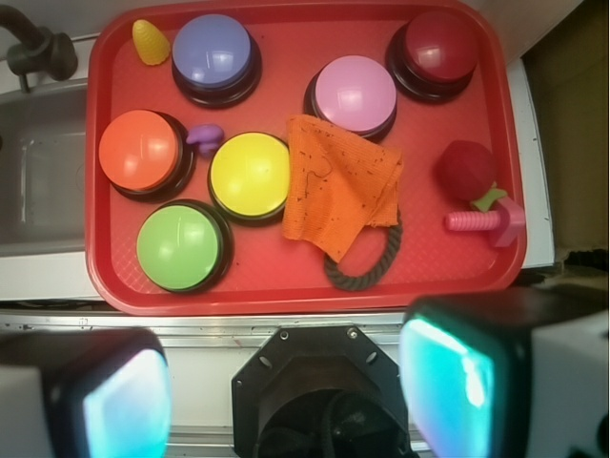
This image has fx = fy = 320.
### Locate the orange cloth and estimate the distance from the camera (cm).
(338, 186), 27 cm

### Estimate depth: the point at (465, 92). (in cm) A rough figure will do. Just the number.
30

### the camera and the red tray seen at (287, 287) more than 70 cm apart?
nope

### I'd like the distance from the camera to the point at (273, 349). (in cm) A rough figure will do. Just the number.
27

